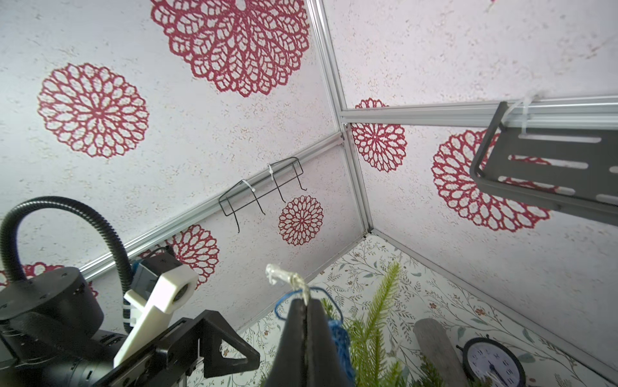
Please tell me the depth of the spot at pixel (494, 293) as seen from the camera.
Approx. 523 mm.
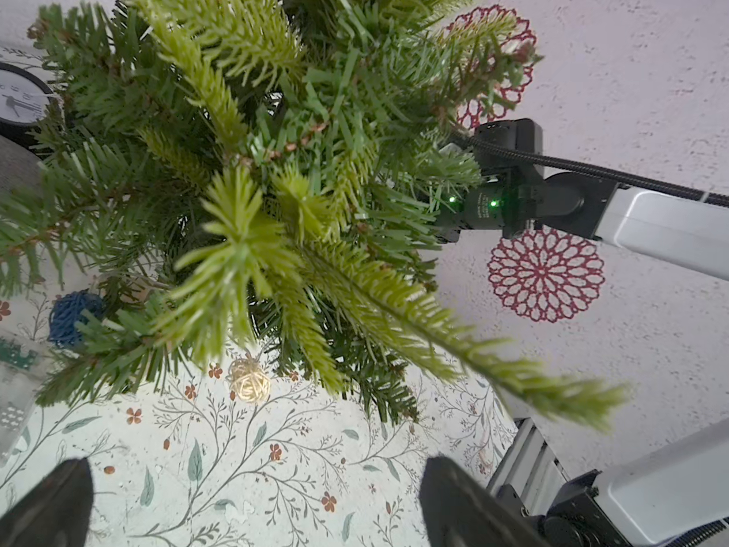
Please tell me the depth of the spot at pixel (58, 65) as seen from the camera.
Approx. 113 mm.
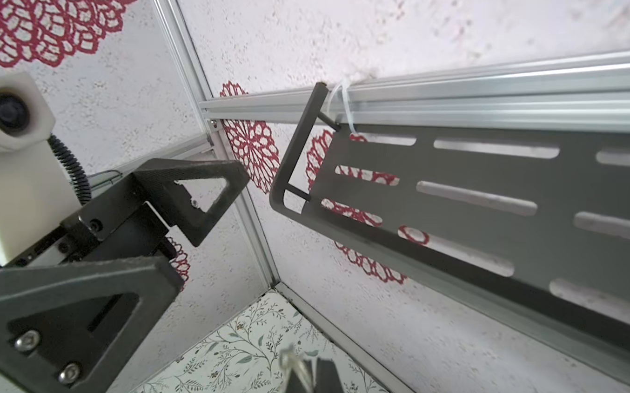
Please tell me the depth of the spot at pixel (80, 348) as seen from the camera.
Approx. 133 mm.
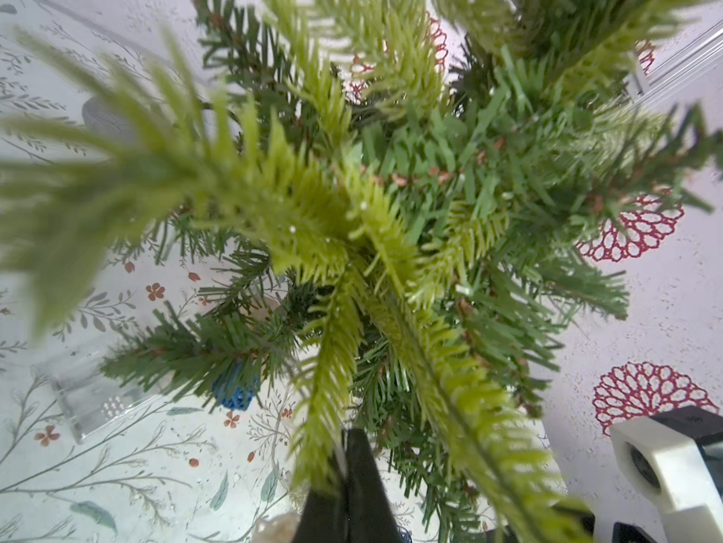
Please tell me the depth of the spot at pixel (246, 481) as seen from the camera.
Approx. 275 mm.
